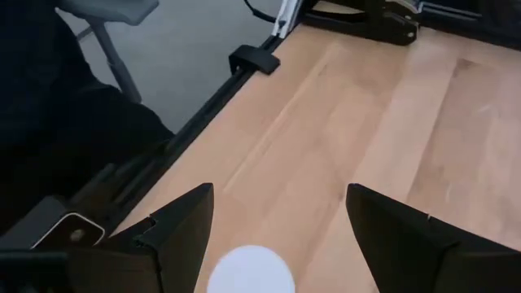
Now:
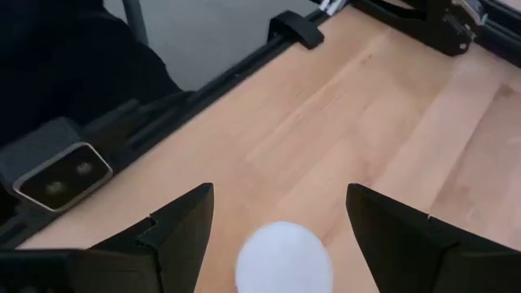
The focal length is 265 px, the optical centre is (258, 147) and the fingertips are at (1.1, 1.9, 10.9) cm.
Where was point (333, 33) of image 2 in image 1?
[288, 54]
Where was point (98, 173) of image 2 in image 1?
[92, 236]
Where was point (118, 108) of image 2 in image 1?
[98, 175]
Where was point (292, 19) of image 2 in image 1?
[248, 52]
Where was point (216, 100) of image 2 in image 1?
[190, 144]
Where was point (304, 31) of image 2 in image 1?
[260, 60]
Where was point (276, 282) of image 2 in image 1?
out of view
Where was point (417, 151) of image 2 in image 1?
[386, 144]
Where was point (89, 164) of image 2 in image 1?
[81, 230]
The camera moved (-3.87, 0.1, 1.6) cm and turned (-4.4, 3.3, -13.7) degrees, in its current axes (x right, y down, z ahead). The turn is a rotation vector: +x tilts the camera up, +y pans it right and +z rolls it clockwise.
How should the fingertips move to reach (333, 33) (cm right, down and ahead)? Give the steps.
Same point in image 1: (288, 54)
Lens distortion: small
With the camera's turn undone = (288, 54) rotated by (4.4, -3.3, 13.7) degrees = (297, 40)
Shift in x = 297 - 333 = -36 px
Pixels from centre = 297 - 258 = 39 px
Depth = (focal length * move right - pixels from centre * move ahead) / shift = (265 * (-3.87) - 39 * 1.6) / (-36) = (-1025.55 - 62.4) / (-36) = -1087.95 / (-36) = 30.2 cm
Right of the camera = (x - centre x) * depth / focal length = (333 - 258) * 30.2 / 265 = 8.5 cm
Down from the camera = (y - centre y) * depth / focal length = (33 - 147) * 30.2 / 265 = -13.0 cm
From the fingertips = (right, down, depth) - fingertips = (8.5, -13.0, 30.2) - (1.1, 1.9, 10.9) = (7.4, -14.9, 19.3) cm
Is that point where the fingertips would close? no
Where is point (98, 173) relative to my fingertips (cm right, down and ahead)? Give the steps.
Same point in image 1: (92, 236)
Lens distortion: small
With the camera's turn undone = (92, 236) rotated by (4.4, -3.3, 13.7) degrees = (59, 173)
Shift in x = 59 - 98 = -39 px
Pixels from centre = 59 - 258 = -199 px
Depth = (focal length * move right - pixels from centre * move ahead) / shift = (265 * (-3.87) - (-199) * 1.6) / (-39) = (-1025.55 - (-318.4)) / (-39) = -707.15 / (-39) = 18.1 cm
Right of the camera = (x - centre x) * depth / focal length = (98 - 258) * 18.1 / 265 = -10.9 cm
Down from the camera = (y - centre y) * depth / focal length = (173 - 147) * 18.1 / 265 = 1.8 cm
From the fingertips = (right, down, depth) - fingertips = (-10.9, 1.8, 18.1) - (1.1, 1.9, 10.9) = (-12.0, -0.1, 7.2) cm
Is that point where the fingertips would close? no
